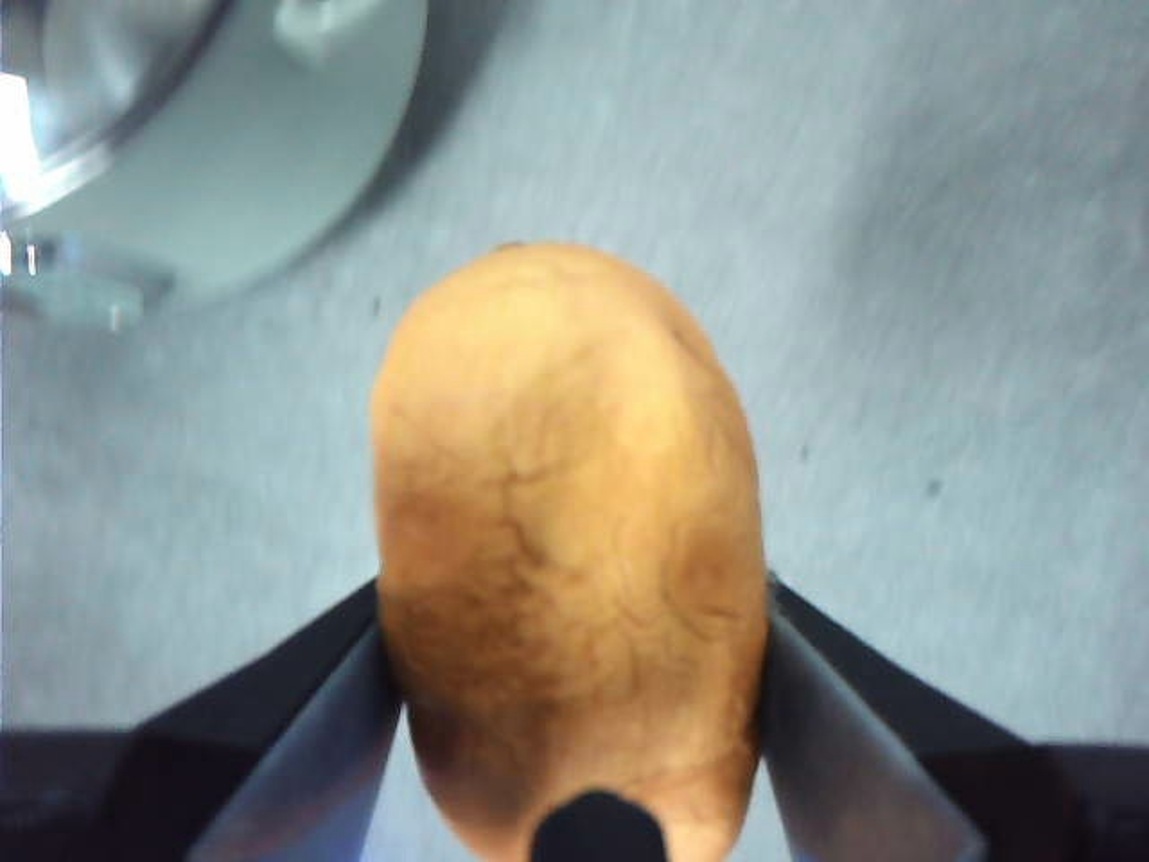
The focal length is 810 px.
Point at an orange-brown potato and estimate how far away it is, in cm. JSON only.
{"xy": [566, 541], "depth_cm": 9.0}
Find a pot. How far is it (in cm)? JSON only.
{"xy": [271, 146], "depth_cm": 26.6}
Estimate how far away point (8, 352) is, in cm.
38.4
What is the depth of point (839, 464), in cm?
34.0
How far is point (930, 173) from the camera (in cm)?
33.5
